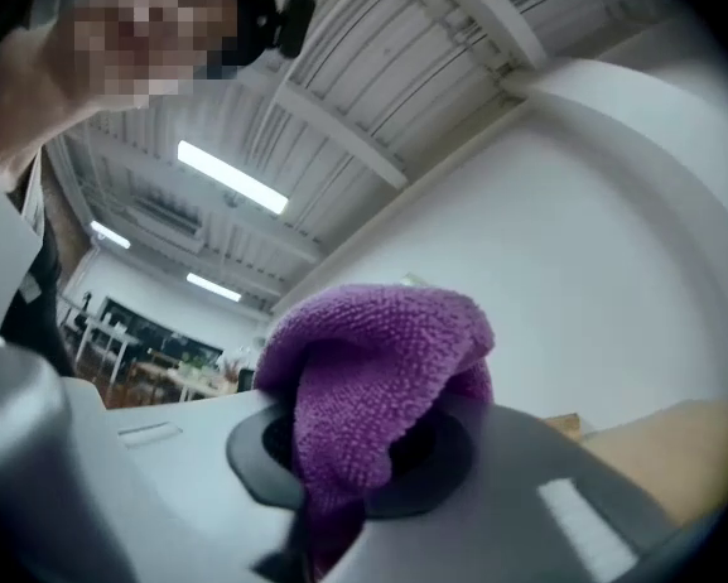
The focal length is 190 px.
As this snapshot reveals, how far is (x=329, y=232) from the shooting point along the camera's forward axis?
2623mm

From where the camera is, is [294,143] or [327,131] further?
[294,143]

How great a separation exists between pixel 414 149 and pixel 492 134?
0.738m

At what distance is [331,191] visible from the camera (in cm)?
203.8

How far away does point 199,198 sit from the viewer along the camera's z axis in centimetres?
185.4

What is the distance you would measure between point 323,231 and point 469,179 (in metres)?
1.976

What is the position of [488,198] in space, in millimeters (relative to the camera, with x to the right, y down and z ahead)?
(794, -575, 1010)

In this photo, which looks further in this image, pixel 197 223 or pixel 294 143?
pixel 197 223

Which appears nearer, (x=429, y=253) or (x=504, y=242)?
(x=504, y=242)

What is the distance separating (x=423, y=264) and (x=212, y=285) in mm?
4452

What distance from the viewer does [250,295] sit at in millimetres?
4399

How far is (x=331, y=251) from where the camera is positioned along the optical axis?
2516 mm

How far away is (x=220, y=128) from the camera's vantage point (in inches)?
50.95

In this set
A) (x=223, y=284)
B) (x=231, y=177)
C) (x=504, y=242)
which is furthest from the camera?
(x=223, y=284)

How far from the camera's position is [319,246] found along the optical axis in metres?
2.843

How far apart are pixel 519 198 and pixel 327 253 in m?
2.269

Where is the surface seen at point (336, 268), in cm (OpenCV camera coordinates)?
(-36.6, -30.7, 248.0)

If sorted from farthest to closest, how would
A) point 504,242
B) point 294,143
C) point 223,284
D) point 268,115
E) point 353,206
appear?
point 223,284 → point 353,206 → point 294,143 → point 268,115 → point 504,242

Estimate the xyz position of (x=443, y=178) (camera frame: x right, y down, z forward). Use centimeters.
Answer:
(68.5, -95.4, 141.2)

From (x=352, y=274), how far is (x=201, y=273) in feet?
13.230

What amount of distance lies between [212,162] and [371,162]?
1406 millimetres

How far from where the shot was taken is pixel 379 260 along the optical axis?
1759mm

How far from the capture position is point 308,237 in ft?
8.993
